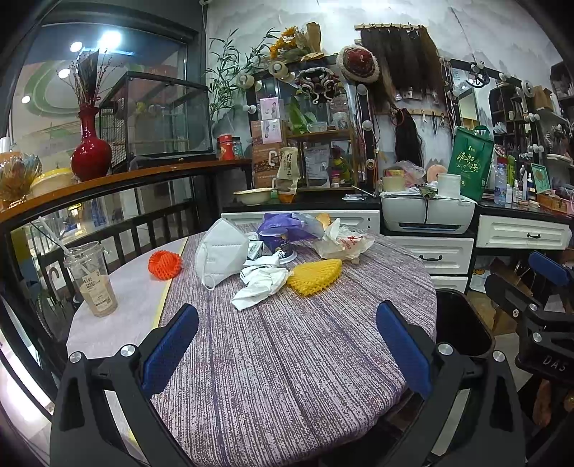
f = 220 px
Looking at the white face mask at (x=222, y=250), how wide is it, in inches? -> Maybe 4 inches.
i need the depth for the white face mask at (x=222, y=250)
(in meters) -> The white face mask at (x=222, y=250) sits about 0.38 meters away.
